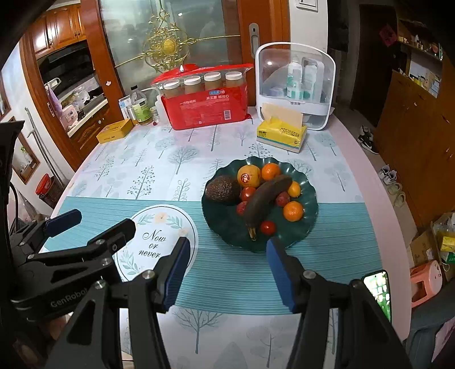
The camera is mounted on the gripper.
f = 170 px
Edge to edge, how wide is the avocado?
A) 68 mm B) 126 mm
A) 68 mm
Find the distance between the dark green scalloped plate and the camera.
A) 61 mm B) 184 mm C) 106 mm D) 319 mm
D) 319 mm
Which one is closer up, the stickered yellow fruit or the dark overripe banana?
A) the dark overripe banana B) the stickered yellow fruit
A) the dark overripe banana
